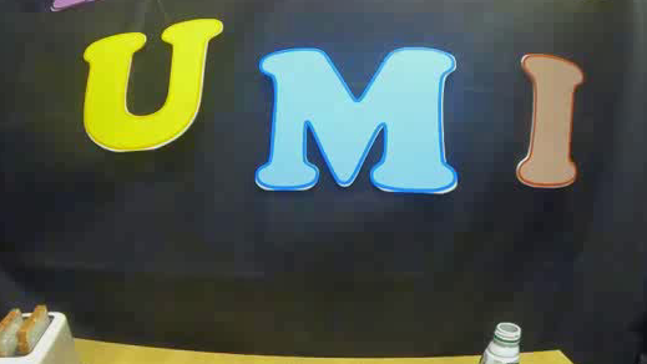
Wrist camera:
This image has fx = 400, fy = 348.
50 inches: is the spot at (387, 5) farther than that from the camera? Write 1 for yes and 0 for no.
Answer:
0
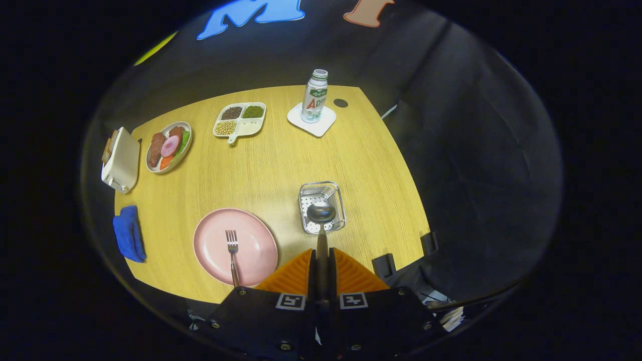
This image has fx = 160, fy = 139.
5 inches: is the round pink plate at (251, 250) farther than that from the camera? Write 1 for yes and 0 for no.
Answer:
1
